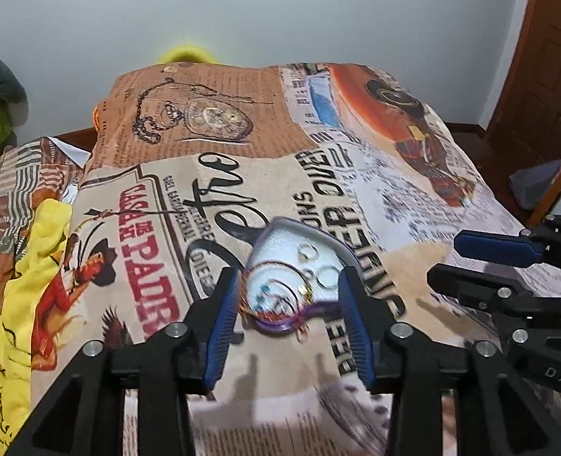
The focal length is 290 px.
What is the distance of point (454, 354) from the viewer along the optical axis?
69mm

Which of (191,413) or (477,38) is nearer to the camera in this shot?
(191,413)

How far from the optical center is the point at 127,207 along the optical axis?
1.031ft

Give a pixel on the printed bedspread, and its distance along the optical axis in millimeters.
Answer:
(242, 134), 494 millimeters

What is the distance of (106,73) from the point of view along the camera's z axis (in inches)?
40.63

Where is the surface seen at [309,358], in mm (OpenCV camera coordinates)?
(23, 108, 222)

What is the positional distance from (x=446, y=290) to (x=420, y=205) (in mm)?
237

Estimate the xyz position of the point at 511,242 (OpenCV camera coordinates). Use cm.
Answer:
(13.2, 1.2, 12.8)

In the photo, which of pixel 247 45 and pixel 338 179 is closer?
pixel 338 179

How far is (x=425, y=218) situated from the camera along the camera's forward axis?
0.310m

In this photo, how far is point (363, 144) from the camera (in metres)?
0.468

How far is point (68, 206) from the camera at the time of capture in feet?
1.327

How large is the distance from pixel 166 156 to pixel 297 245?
0.261m

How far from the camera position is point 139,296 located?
23.2cm

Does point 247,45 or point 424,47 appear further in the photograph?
point 424,47

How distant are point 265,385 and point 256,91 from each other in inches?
23.57

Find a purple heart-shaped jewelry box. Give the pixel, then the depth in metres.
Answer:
[290, 262], 0.253 metres

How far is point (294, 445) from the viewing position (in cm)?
16.4

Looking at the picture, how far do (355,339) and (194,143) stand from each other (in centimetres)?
40.7
